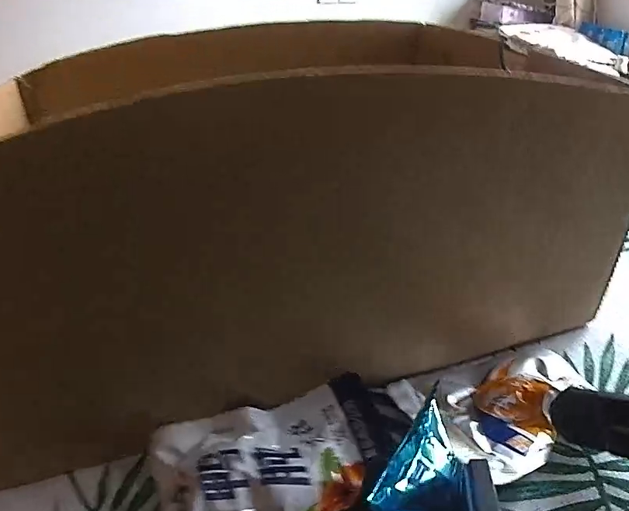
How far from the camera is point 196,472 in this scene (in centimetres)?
13.2

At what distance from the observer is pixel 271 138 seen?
0.12 m

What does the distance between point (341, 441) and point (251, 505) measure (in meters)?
0.04

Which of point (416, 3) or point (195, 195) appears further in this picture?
point (416, 3)

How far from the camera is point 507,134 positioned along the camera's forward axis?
0.437ft

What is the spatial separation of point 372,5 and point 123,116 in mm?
2050

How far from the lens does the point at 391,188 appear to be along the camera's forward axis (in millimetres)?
133

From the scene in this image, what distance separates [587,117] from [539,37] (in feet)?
5.67

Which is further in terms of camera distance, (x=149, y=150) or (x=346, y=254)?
(x=346, y=254)

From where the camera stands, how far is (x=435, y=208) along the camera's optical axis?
0.14m

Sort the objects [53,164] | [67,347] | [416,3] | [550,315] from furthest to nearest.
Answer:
[416,3] > [550,315] > [67,347] > [53,164]

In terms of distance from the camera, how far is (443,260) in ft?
0.51

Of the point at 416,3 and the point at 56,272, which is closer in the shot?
the point at 56,272

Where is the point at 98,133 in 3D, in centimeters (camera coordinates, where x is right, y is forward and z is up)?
(-5.1, 10.0, 2.9)

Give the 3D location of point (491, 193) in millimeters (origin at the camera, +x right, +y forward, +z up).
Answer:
(55, 144, 21)

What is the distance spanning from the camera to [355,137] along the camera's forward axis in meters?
0.12

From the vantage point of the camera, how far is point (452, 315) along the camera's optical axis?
171 mm

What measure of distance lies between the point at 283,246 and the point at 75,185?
0.06 m

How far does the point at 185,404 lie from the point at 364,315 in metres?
0.07

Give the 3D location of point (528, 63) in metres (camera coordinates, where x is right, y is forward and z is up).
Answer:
(0.106, 0.225, 0.109)

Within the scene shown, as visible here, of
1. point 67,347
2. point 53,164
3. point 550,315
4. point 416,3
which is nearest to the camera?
point 53,164

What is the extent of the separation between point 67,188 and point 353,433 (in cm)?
11.4

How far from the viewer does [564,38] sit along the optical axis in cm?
150.5
